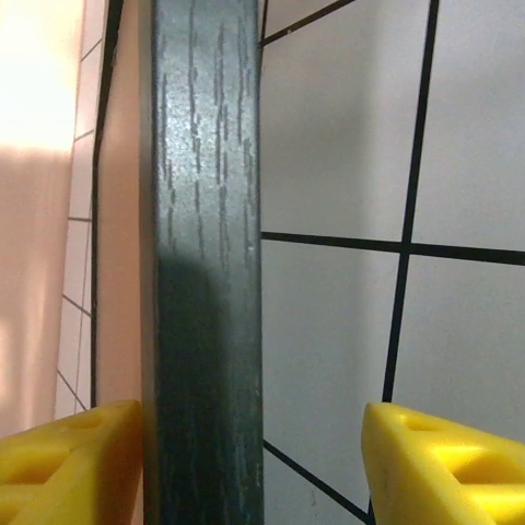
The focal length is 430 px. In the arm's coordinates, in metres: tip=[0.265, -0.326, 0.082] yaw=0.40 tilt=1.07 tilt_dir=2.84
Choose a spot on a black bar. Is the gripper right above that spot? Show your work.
Black bar: at (202, 418)
Spot straight below the gripper: (437, 392)
Gap right in the image: about 0.021 m, ignoring height (the point only appears left of the landing spot because of the viewpoint)
Gap up in the image: about 0.007 m, ignoring height (the point only appears below the landing spot because of the viewpoint)
Image right, in the arm's axes = (cos(yaw), sin(yaw)) = (cos(0.40), sin(0.40)) = (0.921, 0.389)
Image up, in the arm's axes = (-sin(yaw), cos(yaw)) = (-0.389, 0.921)
Move = gap right * image right + gap up * image up = 0.021 * (0.921, 0.389) + 0.007 * (-0.389, 0.921) = (0.017, 0.015) m
New position = tip + move = (0.265, -0.326) + (0.017, 0.015) = (0.282, -0.311) m
Length of the move = sqrt(0.017^2 + 0.015^2) = 0.023 m
Lined up (within 0.02 m)? 0.023 >= 0.02, so no
